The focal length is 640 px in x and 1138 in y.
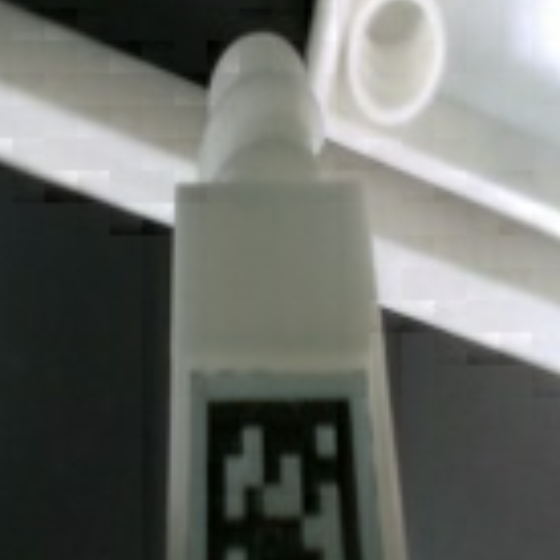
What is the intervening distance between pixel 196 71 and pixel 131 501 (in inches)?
7.15

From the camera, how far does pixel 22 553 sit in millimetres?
416

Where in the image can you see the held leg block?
(282,367)

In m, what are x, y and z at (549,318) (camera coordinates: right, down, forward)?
(0.111, 0.009, 0.272)

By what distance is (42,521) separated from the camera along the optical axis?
0.400m

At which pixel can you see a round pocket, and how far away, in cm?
(395, 46), 24.4 cm

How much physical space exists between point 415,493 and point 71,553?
0.728 ft

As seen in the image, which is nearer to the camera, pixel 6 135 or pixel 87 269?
pixel 6 135

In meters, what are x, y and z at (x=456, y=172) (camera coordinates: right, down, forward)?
(0.066, -0.023, 0.246)

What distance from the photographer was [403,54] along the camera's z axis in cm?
24.2

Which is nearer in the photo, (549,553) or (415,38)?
(415,38)

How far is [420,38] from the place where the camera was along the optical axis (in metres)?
0.240

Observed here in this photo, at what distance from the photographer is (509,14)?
249 mm

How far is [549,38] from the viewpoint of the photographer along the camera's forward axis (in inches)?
9.90

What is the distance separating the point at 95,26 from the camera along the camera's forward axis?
10.29 inches

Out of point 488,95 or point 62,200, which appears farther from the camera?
point 62,200

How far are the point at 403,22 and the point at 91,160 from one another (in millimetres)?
124

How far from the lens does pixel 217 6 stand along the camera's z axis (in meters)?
0.257
